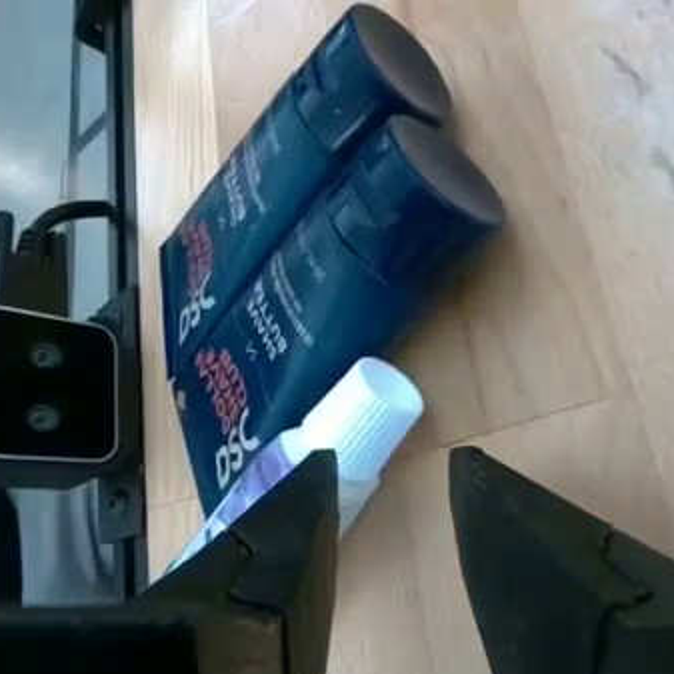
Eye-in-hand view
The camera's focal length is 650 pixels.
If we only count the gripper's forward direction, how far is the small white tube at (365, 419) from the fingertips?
9 millimetres

